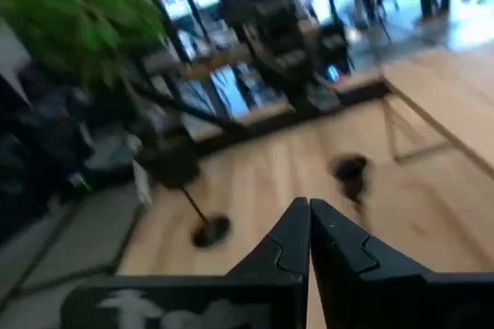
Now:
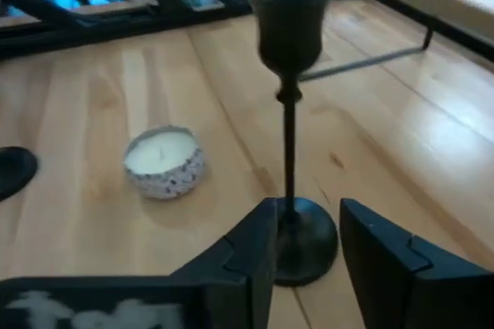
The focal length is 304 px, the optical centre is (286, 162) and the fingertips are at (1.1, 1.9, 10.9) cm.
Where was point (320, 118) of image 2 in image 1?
[408, 192]
